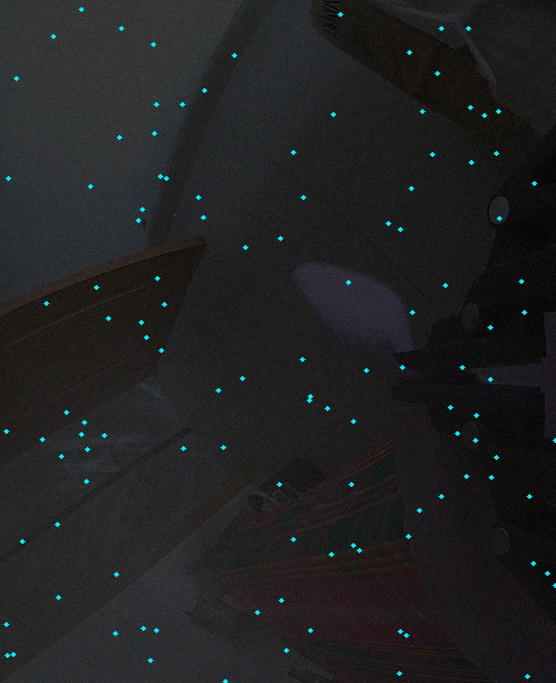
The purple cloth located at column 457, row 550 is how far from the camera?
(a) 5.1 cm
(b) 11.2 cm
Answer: (b)
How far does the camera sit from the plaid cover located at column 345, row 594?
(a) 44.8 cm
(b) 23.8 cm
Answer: (b)
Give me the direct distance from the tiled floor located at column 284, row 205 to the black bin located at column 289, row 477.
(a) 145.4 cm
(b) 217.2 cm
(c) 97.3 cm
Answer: (c)
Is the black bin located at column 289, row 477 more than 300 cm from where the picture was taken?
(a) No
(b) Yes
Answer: (a)
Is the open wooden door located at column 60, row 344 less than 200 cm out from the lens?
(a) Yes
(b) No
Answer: (a)
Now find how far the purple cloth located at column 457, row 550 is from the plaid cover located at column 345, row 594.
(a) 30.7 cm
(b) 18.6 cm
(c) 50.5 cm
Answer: (b)
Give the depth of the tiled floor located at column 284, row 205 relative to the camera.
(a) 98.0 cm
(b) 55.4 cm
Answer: (a)
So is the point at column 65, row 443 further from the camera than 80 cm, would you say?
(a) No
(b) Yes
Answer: (b)
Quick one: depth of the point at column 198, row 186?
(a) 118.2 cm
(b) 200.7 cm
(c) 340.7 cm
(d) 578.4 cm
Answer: (a)
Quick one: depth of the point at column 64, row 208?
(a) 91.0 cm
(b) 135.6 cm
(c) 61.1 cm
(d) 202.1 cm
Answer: (a)
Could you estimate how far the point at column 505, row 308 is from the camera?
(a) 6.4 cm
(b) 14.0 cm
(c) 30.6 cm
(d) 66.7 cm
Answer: (a)
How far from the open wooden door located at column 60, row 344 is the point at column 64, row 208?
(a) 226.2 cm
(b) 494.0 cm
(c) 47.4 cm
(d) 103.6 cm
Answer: (c)
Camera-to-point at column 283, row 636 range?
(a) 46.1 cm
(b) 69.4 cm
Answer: (a)
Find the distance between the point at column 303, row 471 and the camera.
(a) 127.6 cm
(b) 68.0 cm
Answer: (a)
